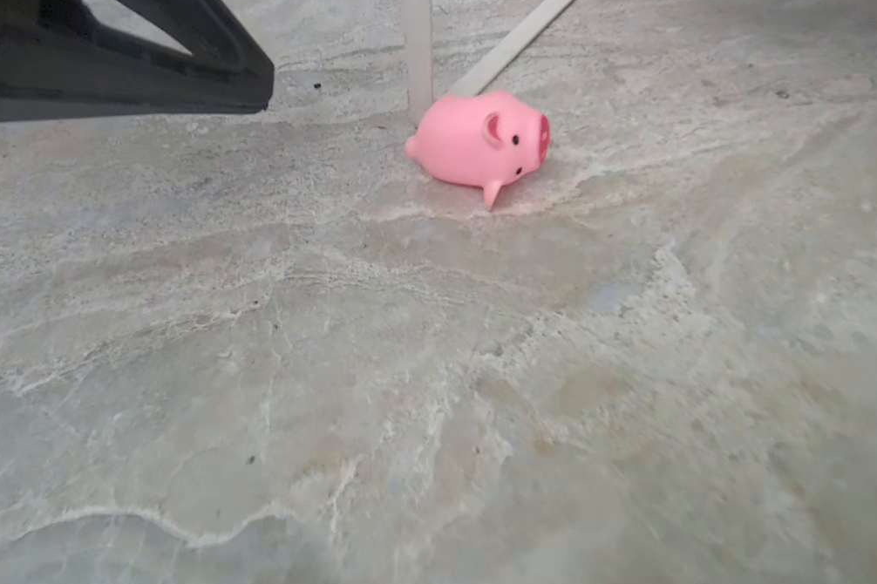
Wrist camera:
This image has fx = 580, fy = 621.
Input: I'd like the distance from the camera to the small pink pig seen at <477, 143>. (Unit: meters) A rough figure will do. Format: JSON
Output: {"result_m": 0.21}
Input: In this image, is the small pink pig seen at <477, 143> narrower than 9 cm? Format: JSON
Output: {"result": true}
